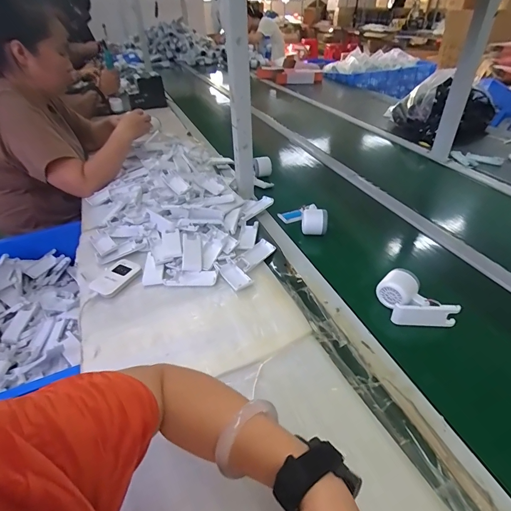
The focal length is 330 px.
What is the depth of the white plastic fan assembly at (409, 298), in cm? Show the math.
Endpoints: (382, 278), (453, 326)
Physical size ≈ 14.7 cm
Size in pixels = √((453 - 382)² + (326 - 278)²) = 86 px
Distance = focal length × physical size / size in pixels = 330 × 14.7 / 86 = 56.4 cm
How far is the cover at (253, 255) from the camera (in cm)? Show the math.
Endpoints: (239, 267), (271, 243)
Physical size ≈ 8.3 cm
Size in pixels = √((271 - 239)² + (267 - 243)²) = 40 px
Distance = focal length × physical size / size in pixels = 330 × 8.3 / 40 = 68.5 cm
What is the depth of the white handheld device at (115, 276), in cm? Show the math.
Endpoints: (97, 293), (134, 262)
Physical size ≈ 9.5 cm
Size in pixels = √((134 - 97)² + (293 - 262)²) = 48 px
Distance = focal length × physical size / size in pixels = 330 × 9.5 / 48 = 65.3 cm
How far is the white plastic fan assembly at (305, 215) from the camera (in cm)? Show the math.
Endpoints: (277, 216), (328, 216)
Physical size ≈ 12.1 cm
Size in pixels = 328 - 277 = 51 px
Distance = focal length × physical size / size in pixels = 330 × 12.1 / 51 = 78.3 cm
